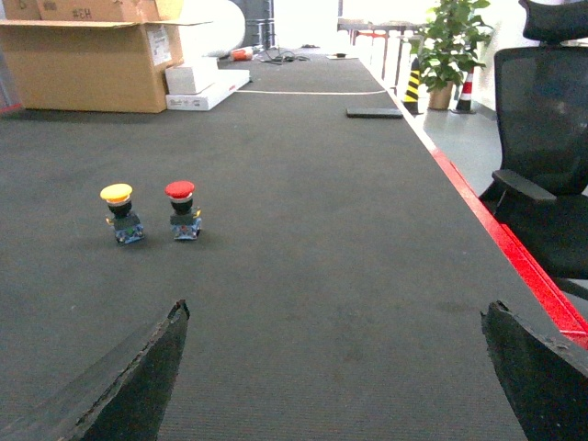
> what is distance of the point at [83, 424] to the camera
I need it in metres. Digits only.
0.061
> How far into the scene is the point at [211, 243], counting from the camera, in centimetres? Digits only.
52.2
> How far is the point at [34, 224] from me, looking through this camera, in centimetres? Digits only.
56.2
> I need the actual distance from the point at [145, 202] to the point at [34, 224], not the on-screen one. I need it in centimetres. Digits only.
16.2
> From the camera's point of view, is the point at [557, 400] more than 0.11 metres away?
no
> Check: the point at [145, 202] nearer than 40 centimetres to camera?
no
